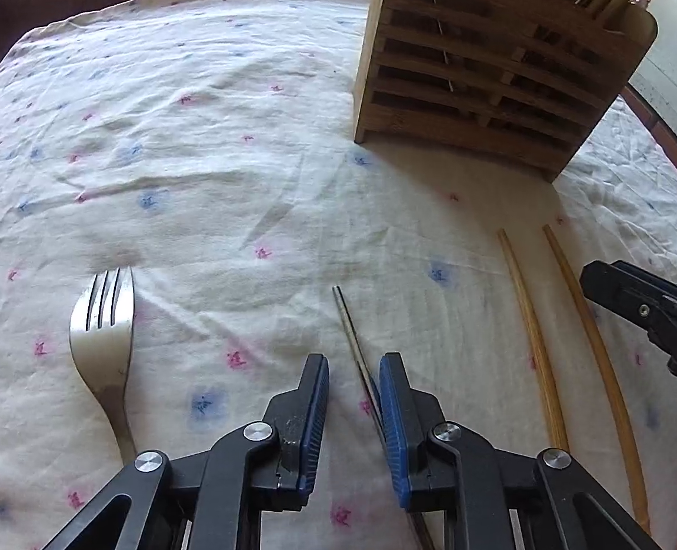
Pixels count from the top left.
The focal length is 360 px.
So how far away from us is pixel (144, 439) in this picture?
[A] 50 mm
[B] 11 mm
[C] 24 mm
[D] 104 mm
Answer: D
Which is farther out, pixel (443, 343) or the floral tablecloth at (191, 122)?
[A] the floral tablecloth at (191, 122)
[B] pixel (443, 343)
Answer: A
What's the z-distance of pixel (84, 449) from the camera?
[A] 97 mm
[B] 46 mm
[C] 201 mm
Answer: A
